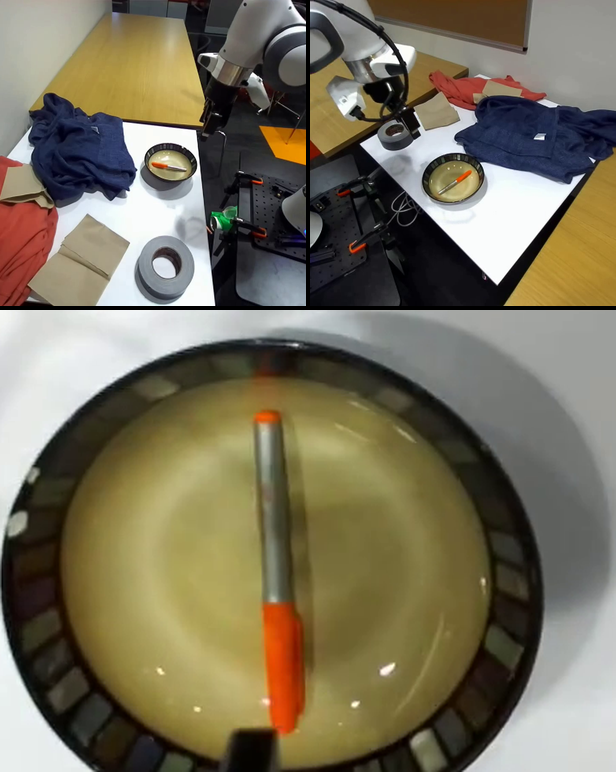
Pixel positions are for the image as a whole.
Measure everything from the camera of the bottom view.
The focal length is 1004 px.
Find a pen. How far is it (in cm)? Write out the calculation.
Position in the image: (277, 528)
Edges: (273, 410), (287, 733)
Size in the image = √((287 − 273)² + (733 − 410)²) = 323 px
Real size ≈ 13.8 cm
Distance = focal length × real size / size in the image = 1004 × 13.8 / 323 = 42.9 cm
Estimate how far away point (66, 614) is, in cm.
39.2
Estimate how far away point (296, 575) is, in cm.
42.0
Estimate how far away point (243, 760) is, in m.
0.143
